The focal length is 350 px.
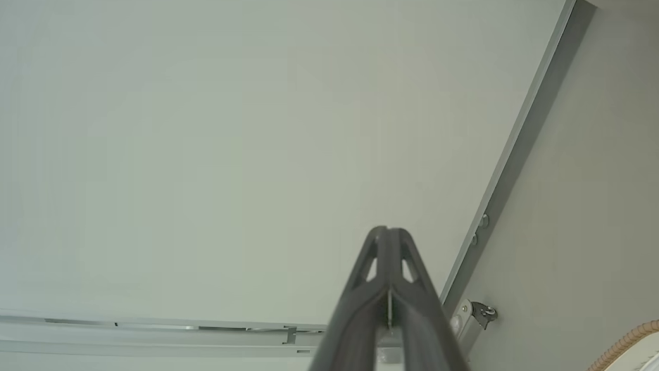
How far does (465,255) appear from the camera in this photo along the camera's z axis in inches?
33.82

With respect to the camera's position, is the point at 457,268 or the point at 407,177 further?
the point at 457,268

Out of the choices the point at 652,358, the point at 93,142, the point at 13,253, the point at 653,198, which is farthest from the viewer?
the point at 13,253

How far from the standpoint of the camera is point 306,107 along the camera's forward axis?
2.206ft

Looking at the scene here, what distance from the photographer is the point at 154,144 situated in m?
0.70

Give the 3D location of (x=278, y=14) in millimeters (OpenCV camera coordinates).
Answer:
(-82, -280, 600)

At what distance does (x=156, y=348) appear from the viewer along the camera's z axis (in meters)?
0.82

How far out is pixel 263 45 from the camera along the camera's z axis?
623 millimetres

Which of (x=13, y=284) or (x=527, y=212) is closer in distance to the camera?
(x=527, y=212)

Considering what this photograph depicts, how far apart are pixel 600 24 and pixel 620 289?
0.47 meters

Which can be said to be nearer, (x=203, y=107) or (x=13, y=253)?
(x=203, y=107)

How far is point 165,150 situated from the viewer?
2.327ft

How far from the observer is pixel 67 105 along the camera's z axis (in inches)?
26.23

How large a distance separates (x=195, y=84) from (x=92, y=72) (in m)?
0.16

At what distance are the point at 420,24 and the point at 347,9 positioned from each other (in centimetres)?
12.8

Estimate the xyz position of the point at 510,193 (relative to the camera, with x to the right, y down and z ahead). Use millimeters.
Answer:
(436, 18, 786)

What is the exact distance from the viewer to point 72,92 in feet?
2.15

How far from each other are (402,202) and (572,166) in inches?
13.77

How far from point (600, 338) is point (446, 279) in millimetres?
432

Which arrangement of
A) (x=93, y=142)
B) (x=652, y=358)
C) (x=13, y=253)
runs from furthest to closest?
1. (x=13, y=253)
2. (x=93, y=142)
3. (x=652, y=358)

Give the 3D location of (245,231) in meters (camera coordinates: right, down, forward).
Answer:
(-0.188, 0.107, 0.811)

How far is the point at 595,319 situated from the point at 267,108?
2.231 ft

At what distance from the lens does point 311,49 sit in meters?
0.62
